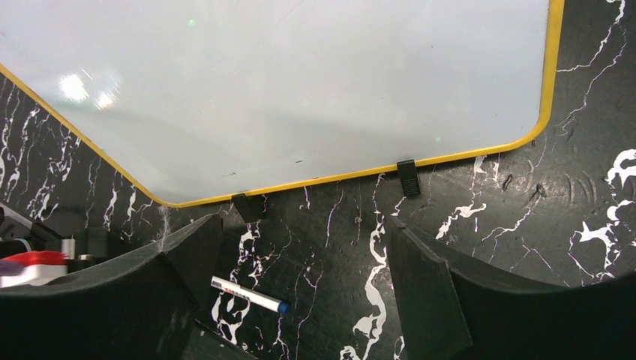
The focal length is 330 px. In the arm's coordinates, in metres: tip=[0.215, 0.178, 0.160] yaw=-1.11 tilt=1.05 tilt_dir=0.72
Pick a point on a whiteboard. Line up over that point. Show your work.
Whiteboard: at (253, 97)
Where the gripper would land: (374, 222)
Gap right in the picture ≈ -0.056 m
Gap up in the picture ≈ 0.083 m
Picture right, in the arm's axes = (cos(yaw), sin(yaw)) = (cos(-1.11), sin(-1.11)) = (0.445, -0.896)
Picture up, in the arm's axes = (-sin(yaw), cos(yaw)) = (0.896, 0.445)
Move = gap right · picture right + gap up · picture up = -0.056 · (0.445, -0.896) + 0.083 · (0.896, 0.445) = (0.049, 0.087) m
New position = tip + move = (0.215, 0.178) + (0.049, 0.087) = (0.264, 0.265) m
Length of the move = √(0.049² + 0.087²) = 0.100 m
Already lined up (within 0.02 m)? 0.100 ≥ 0.02, so no
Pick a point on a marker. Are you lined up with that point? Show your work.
Marker: at (272, 304)
Where the gripper would land: (374, 222)
Gap right in the picture ≈ -0.096 m
Gap up in the picture ≈ -0.075 m
Picture right, in the arm's axes = (cos(yaw), sin(yaw)) = (cos(-1.11), sin(-1.11)) = (0.445, -0.896)
Picture up, in the arm's axes = (-sin(yaw), cos(yaw)) = (0.896, 0.445)
Move = gap right · picture right + gap up · picture up = -0.096 · (0.445, -0.896) + (-0.075) · (0.896, 0.445) = (-0.110, 0.053) m
New position = tip + move = (0.215, 0.178) + (-0.110, 0.053) = (0.105, 0.231) m
Length of the move = √((-0.110)² + 0.053²) = 0.122 m
Lined up (within 0.02 m)? 0.122 ≥ 0.02, so no
